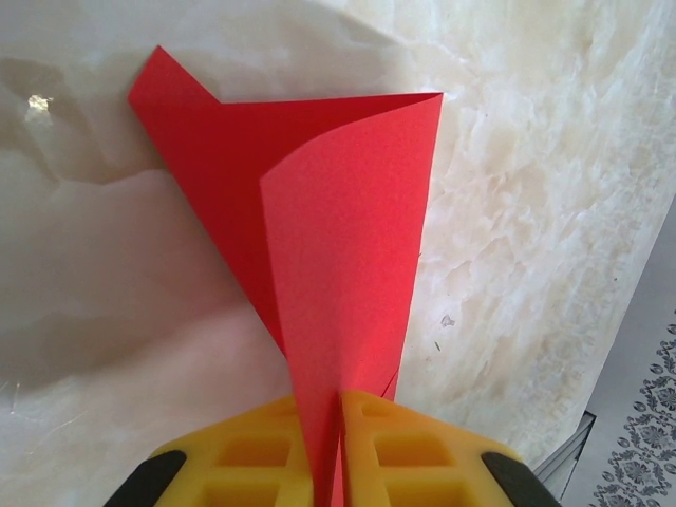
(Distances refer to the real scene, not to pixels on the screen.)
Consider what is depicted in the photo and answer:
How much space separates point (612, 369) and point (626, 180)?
368 mm

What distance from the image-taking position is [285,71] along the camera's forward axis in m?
0.101

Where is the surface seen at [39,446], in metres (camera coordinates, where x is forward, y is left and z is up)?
(0.092, 0.065, -0.042)

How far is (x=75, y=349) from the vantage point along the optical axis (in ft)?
0.296

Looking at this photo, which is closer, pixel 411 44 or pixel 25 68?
pixel 25 68

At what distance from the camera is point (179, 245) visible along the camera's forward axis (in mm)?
98

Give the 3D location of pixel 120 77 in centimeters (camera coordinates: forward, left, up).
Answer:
(7.9, 4.0, 3.4)

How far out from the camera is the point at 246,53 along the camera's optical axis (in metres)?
0.093

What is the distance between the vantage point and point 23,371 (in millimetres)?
85

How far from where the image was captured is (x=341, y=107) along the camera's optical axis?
0.110 metres

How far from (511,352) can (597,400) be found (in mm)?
444

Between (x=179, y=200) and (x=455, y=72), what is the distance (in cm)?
10.6

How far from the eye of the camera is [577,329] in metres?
0.374

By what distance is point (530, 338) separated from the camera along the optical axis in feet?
0.962

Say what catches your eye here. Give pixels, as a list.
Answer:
- sheet (348, 254)

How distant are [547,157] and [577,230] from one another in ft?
0.312

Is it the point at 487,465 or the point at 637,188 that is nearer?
the point at 487,465

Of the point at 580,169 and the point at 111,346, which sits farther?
the point at 580,169
